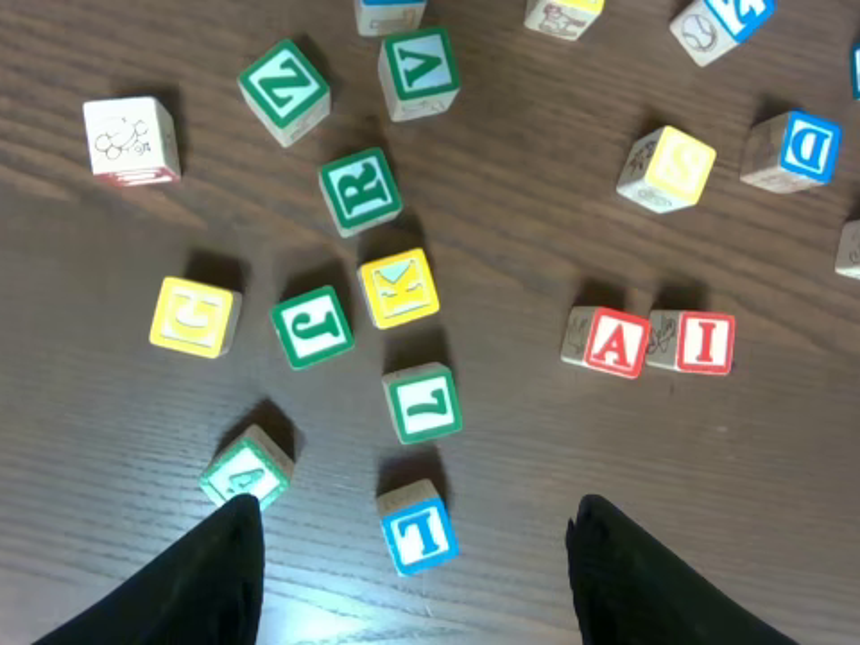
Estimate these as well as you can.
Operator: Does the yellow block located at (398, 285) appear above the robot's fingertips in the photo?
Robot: yes
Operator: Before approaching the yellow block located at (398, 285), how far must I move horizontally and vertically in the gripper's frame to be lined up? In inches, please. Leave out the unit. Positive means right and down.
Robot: -0.2, 1.1
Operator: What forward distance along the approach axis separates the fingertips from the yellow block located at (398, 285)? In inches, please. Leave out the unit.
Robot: 6.8
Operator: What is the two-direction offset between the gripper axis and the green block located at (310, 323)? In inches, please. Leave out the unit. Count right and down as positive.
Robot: -1.8, 1.6
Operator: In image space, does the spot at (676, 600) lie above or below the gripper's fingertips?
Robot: below
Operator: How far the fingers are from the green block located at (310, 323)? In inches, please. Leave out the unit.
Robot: 6.8
